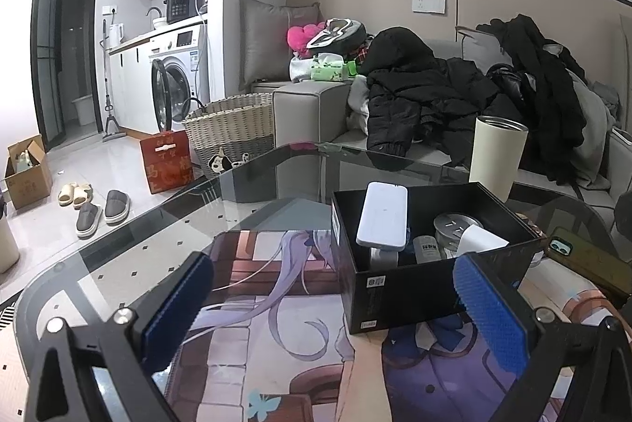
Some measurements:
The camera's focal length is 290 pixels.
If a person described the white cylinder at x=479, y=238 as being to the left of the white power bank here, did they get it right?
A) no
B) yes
A
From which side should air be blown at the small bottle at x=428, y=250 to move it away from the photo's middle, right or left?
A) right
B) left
B
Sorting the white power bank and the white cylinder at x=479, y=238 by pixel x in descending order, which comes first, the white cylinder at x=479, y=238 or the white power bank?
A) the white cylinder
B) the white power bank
A
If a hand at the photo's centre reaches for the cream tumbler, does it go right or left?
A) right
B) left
A
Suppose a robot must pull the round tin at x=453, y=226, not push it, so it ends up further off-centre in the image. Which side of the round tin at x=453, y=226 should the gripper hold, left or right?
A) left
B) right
B
